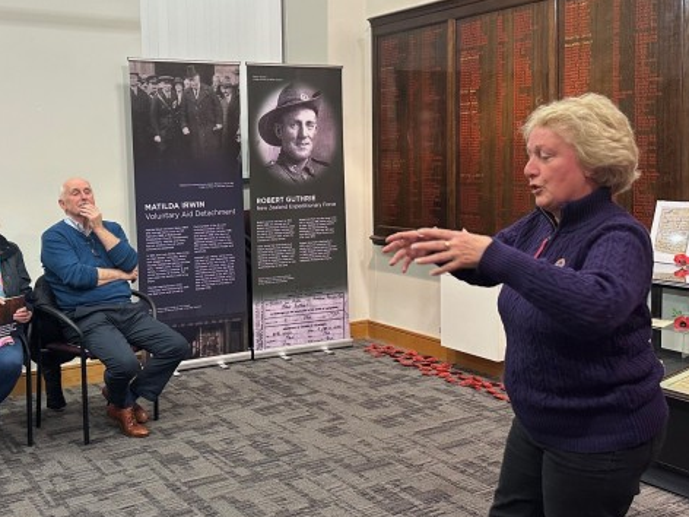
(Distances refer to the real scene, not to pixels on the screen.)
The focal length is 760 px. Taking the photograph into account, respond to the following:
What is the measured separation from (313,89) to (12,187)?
2.16 metres

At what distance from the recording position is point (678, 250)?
3.79m

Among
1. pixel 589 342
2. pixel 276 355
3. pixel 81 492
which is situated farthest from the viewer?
pixel 276 355

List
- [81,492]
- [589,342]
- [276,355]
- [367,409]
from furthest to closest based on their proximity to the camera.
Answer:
[276,355] > [367,409] > [81,492] > [589,342]

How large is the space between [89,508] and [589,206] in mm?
2349

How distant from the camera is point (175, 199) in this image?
484cm

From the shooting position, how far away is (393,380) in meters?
4.90

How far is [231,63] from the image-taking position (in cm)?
502

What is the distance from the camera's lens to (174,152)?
15.8 feet

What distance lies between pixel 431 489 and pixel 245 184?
9.05 ft

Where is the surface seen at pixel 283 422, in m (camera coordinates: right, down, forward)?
(-0.33, 0.88, 4.10)

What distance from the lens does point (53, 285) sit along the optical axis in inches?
155

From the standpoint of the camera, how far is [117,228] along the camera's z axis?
418 centimetres

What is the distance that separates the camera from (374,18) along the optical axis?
553 centimetres

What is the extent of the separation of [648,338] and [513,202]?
10.2ft

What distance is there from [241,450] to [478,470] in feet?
3.62

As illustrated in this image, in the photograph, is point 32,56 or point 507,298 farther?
point 32,56

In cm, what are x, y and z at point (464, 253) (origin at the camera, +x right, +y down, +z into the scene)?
(24, -1, 156)

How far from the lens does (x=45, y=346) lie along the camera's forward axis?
12.7 feet

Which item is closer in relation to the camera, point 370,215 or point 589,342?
point 589,342

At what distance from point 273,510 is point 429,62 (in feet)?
10.7

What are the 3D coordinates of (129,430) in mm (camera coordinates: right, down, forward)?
(-1114, 886, 3861)

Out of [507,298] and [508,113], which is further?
[508,113]
